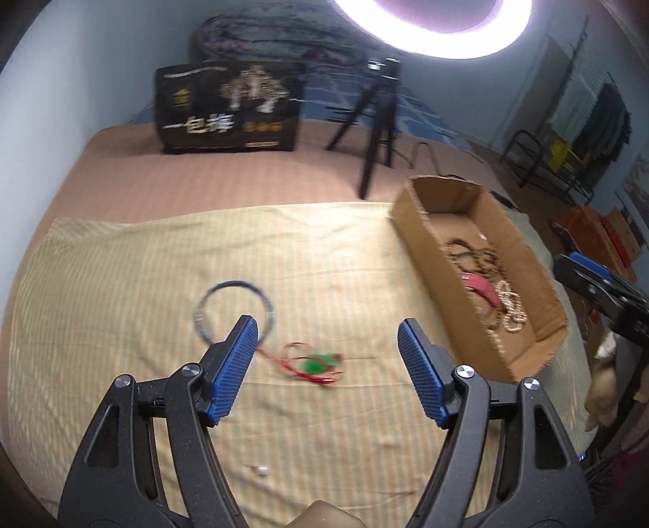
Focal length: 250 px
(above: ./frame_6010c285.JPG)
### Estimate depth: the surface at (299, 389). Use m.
Depth: 0.183 m.

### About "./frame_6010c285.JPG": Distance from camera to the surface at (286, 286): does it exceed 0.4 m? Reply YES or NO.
NO

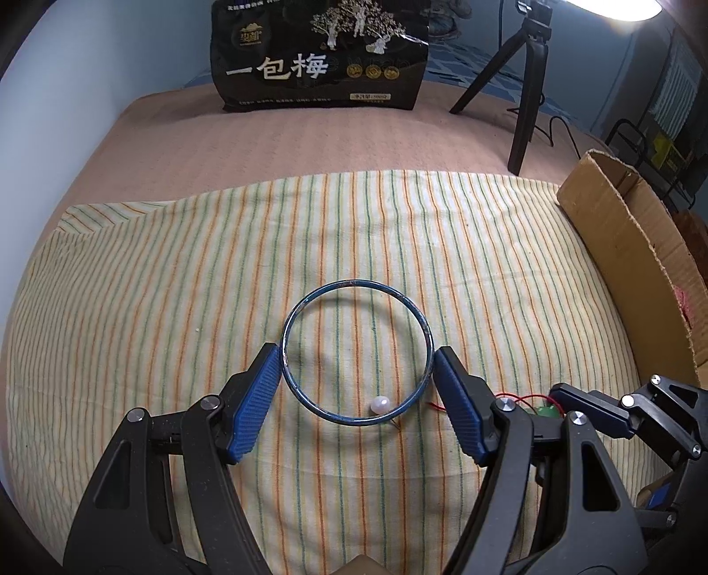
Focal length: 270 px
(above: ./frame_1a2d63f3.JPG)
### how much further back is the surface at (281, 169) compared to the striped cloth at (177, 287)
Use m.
That's about 0.061 m.

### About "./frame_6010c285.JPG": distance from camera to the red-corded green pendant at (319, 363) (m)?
I'd say 0.199 m.

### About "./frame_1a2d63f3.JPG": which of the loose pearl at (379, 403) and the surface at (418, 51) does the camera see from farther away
The farther one is the surface at (418, 51).

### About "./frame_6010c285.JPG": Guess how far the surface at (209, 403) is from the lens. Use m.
Estimated at 0.062 m.

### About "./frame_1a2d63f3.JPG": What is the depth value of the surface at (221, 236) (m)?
I'd say 0.154 m.

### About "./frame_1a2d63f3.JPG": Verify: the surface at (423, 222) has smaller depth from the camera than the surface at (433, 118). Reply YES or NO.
YES

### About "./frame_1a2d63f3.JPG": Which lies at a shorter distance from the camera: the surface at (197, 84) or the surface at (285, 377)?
The surface at (285, 377) is closer.

